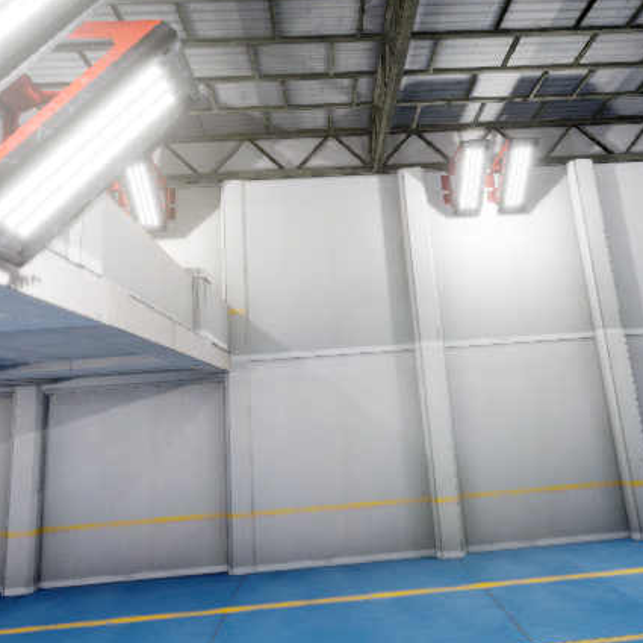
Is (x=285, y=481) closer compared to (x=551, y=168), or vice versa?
(x=285, y=481)

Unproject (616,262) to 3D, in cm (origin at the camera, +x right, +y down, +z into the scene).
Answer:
(654, -132, 1032)

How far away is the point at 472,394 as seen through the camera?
987 cm

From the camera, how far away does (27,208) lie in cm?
282

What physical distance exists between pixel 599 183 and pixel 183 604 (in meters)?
11.8

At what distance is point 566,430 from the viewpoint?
9.72 meters

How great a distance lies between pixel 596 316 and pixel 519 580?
5.48 meters

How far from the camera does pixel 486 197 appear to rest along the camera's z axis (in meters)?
10.6

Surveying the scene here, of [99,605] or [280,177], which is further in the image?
[280,177]

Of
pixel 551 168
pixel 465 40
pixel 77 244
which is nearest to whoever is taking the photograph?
pixel 77 244

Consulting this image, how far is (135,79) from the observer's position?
2822 millimetres

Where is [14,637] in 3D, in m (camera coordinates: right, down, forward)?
(-4.44, 4.58, 7.45)

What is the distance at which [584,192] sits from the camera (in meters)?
10.4

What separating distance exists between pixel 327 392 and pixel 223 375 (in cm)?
216

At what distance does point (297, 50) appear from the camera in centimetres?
851

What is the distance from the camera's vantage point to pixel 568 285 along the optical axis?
403 inches

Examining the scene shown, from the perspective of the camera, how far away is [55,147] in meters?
2.73

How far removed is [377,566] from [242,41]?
9.62 m

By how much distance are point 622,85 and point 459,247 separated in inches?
190

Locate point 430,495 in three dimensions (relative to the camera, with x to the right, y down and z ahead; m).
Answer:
(2.15, 3.38, 9.45)

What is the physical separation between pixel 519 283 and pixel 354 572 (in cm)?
666

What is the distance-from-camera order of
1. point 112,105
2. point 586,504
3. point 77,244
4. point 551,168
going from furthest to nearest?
point 551,168 > point 586,504 > point 77,244 > point 112,105

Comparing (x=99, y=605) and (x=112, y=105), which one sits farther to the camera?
(x=99, y=605)
